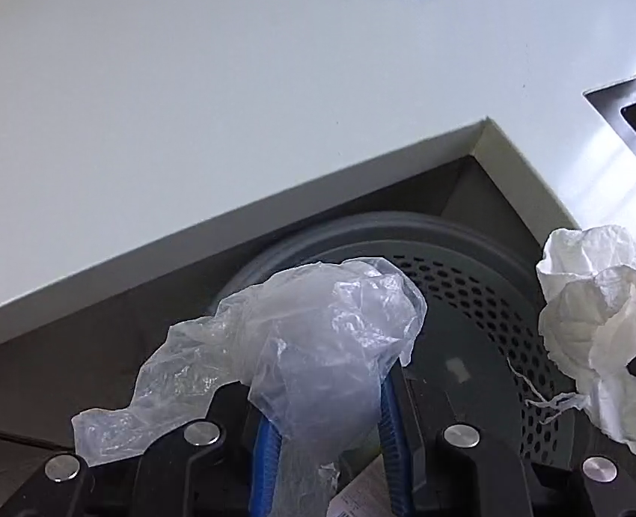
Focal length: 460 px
Relative to the surface at 63,188, the surface at 108,25 is further back by 6.6 centimetres.
The camera sees the surface at 156,66 at a depth of 26.5 centimetres.
Of the surface at 438,119 and the surface at 306,386, the one farther from the camera is the surface at 438,119.
The image puts the surface at 75,104 at a depth of 24.8 centimetres.
The surface at 93,95 lies at roughly 25.2 centimetres from the camera.
